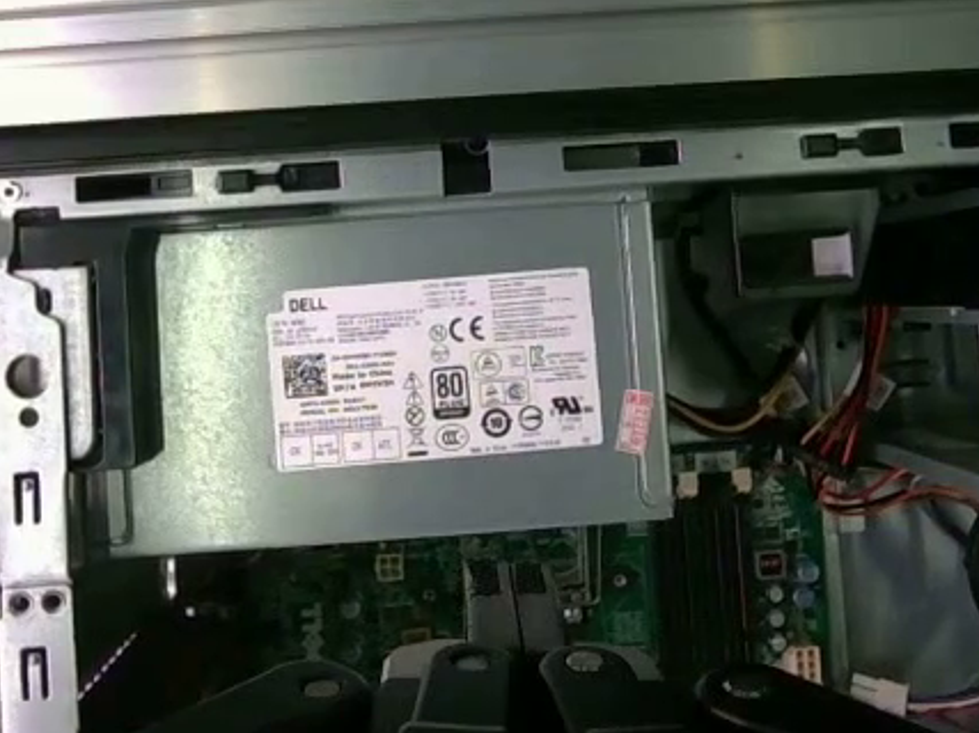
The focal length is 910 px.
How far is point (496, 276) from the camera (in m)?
0.22
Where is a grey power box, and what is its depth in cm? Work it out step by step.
Location: (420, 369)
Edge pixels: (162, 387), (659, 355)
Size in the image = √((659 - 162)² + (387 - 355)²) = 498 px
True size ≈ 11.8 cm
Depth = focal length · true size / size in the image = 910 · 11.8 / 498 = 21.6 cm
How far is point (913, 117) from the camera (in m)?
0.21
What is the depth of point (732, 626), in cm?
34.7
